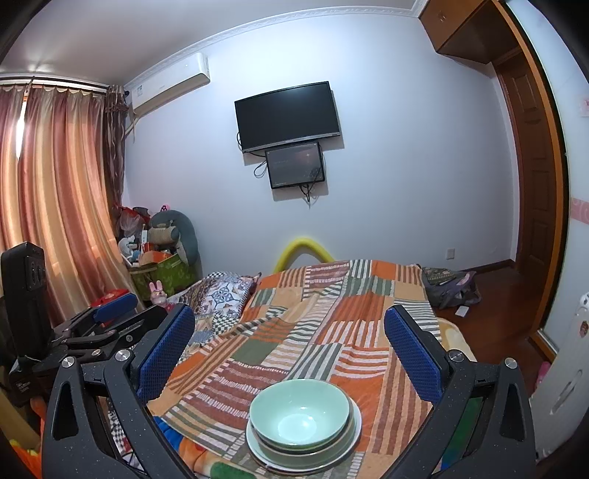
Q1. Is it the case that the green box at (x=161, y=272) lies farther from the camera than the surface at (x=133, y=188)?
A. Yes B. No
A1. B

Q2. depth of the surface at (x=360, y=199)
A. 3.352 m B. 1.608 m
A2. B

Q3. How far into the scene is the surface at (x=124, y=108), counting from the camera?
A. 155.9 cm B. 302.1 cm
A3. A

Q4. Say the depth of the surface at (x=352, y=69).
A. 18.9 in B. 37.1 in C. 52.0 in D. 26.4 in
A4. C

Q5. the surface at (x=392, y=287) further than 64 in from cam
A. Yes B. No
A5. B

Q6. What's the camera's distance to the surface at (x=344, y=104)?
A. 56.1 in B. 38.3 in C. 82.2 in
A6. A

